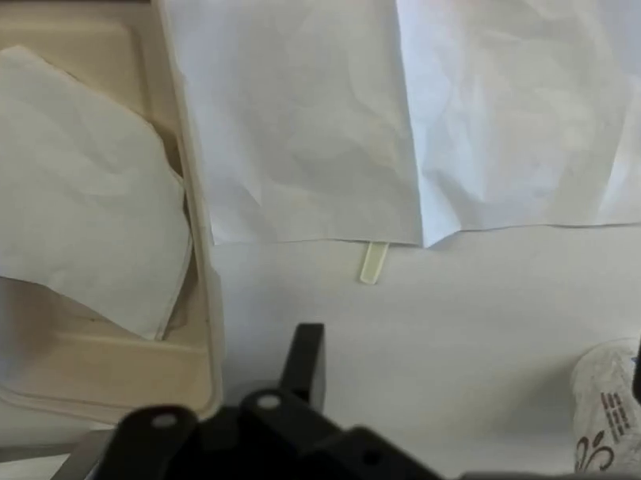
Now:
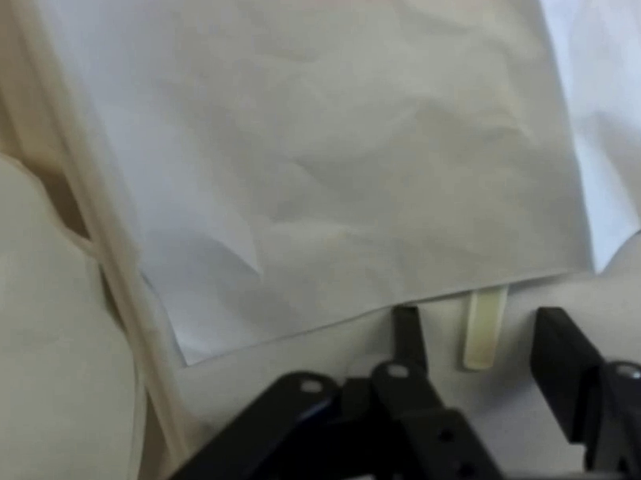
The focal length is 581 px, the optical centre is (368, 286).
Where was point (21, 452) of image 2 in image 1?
[119, 269]
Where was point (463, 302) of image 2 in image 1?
[365, 246]
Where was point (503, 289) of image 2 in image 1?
[386, 244]
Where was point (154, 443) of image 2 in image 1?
[191, 277]
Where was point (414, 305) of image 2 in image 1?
[339, 241]
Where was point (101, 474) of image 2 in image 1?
[158, 291]
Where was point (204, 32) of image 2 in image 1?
[255, 81]
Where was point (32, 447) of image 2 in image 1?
[125, 268]
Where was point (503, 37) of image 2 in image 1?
[394, 125]
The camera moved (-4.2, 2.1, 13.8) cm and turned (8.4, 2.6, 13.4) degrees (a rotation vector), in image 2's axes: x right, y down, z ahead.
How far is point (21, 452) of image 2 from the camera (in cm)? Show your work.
In image 1: (119, 269)
Lens distortion: small
Without the rotation = (119, 269) rotated by (-8.4, -2.6, -13.4) degrees = (97, 418)
Shift in x = 97 - 21 = 76 px
Pixels from centre = 97 - 368 = -271 px
Depth = (focal length × move right - pixels from centre × move ahead) / shift = (581 × (-4.2) - (-271) × 13.8) / 76 = (-2440.2 - (-3739.8)) / 76 = 1299.6 / 76 = 17.1 cm
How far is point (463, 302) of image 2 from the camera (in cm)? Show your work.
In image 1: (365, 246)
Lens distortion: small
Without the rotation = (365, 246) rotated by (-8.4, -2.6, -13.4) degrees = (340, 335)
Shift in x = 340 - 463 = -123 px
Pixels from centre = 340 - 368 = -28 px
Depth = (focal length × move right - pixels from centre × move ahead) / shift = (581 × (-4.2) - (-28) × 13.8) / (-123) = (-2440.2 - (-386.4)) / (-123) = -2053.8 / (-123) = 16.7 cm
